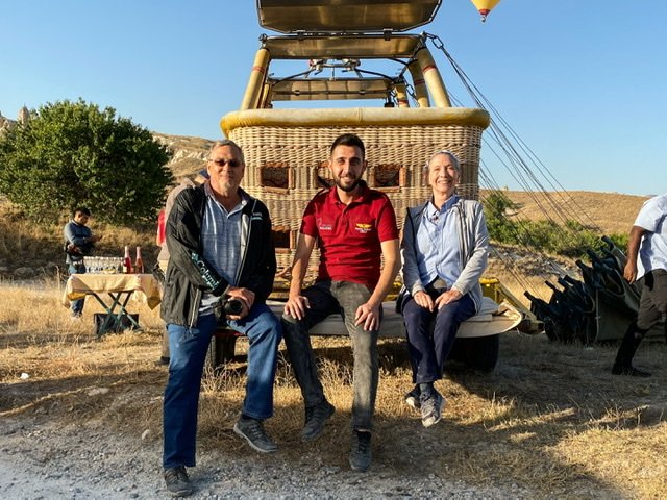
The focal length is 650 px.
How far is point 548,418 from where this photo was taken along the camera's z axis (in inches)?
158

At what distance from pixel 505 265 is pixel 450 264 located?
1441 cm

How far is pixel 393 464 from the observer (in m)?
3.29

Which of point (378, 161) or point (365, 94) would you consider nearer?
point (378, 161)

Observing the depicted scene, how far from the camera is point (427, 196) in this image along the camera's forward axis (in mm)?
4715

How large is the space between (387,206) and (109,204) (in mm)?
23151

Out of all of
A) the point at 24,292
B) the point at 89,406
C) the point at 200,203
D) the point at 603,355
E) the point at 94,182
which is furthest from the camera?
the point at 94,182

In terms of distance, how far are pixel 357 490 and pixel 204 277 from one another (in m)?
1.26

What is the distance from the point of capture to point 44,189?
2462 centimetres

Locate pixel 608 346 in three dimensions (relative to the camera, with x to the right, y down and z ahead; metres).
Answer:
(2.81, 0.99, 6.64)

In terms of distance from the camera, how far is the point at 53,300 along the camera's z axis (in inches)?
424

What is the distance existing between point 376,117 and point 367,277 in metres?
1.33

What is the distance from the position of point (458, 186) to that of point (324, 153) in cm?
98

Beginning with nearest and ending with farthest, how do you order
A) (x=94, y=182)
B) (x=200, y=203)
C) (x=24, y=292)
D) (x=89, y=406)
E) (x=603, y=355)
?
1. (x=200, y=203)
2. (x=89, y=406)
3. (x=603, y=355)
4. (x=24, y=292)
5. (x=94, y=182)

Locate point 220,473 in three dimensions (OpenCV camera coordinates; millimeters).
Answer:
(-558, 1104, 3207)

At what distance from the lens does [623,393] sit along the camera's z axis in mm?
4691

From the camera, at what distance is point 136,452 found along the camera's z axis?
352cm

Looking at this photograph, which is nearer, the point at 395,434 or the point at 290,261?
the point at 395,434

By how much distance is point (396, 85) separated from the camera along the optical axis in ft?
21.6

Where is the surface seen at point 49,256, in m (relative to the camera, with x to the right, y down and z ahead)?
(-9.30, 0.22, 21.27)

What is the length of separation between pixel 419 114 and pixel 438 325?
1611mm

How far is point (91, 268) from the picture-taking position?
25.1ft

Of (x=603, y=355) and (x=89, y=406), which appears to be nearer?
(x=89, y=406)
